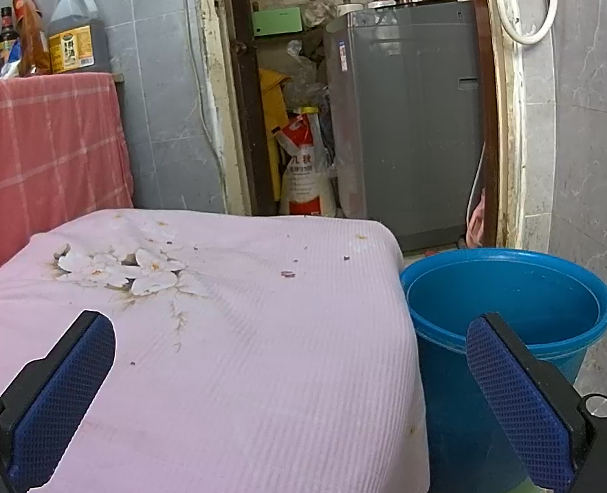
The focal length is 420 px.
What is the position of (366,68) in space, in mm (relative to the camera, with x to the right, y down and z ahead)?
(196, -538, 1202)

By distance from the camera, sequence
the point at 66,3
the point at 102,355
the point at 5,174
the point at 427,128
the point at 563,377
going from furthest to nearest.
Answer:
the point at 427,128, the point at 66,3, the point at 5,174, the point at 102,355, the point at 563,377

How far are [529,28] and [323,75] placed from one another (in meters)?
1.087

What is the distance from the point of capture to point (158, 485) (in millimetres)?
188

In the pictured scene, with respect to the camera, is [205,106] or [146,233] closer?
[146,233]

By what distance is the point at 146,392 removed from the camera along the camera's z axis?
25.2cm

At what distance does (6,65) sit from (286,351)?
89.8 centimetres

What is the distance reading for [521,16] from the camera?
80.6 cm

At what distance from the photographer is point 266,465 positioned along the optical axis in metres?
0.210

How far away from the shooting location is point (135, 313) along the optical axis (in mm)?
340

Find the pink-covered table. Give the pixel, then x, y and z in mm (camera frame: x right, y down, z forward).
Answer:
(220, 421), at (-48, 106, 237)

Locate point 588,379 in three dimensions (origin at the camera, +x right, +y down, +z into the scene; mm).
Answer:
(705, 355, 841)

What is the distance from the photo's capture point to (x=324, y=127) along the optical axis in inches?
72.56

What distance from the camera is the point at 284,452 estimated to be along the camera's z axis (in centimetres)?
22.1

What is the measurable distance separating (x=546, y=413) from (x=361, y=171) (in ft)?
4.318

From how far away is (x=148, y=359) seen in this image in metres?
0.283

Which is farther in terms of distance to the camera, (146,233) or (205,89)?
(205,89)

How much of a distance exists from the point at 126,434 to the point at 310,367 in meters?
0.134
